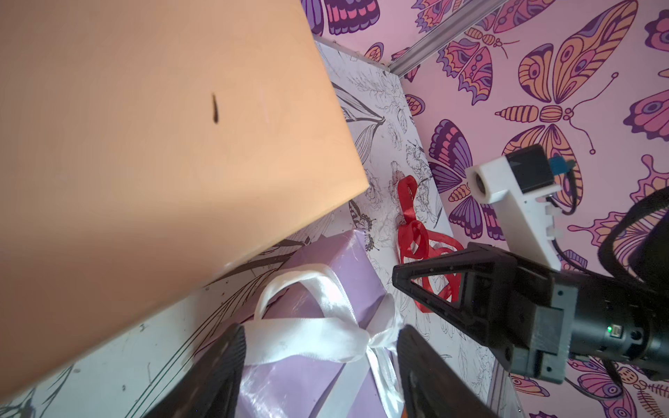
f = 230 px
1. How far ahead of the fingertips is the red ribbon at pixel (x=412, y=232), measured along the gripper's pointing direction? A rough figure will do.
0.27 metres
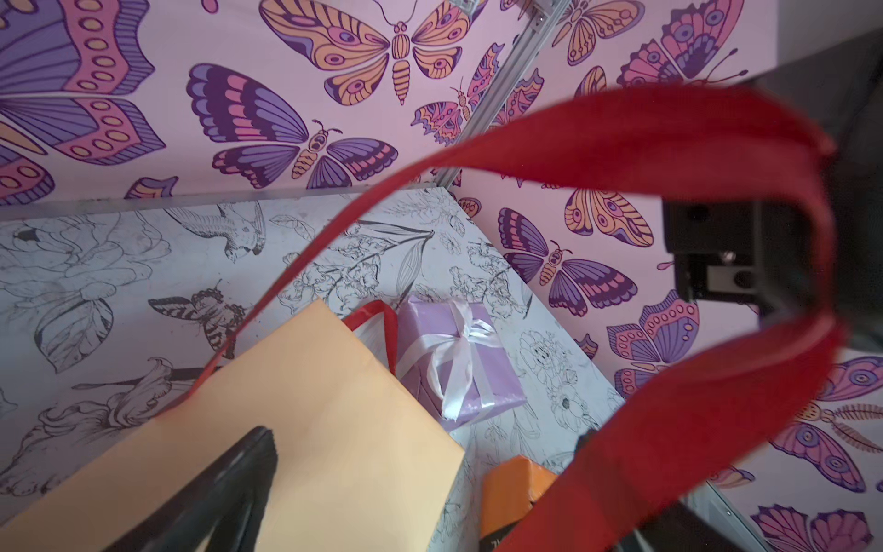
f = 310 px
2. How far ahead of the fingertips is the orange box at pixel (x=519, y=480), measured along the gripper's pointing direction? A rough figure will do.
0.13 metres
